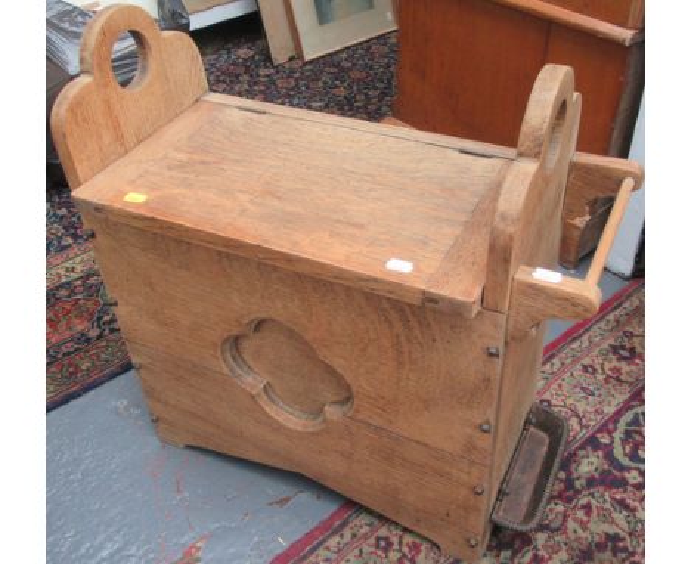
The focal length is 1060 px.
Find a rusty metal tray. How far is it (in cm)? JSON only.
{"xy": [532, 471], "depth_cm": 144.5}
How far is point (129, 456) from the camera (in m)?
1.572
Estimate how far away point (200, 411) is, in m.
1.494
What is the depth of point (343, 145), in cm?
133.4
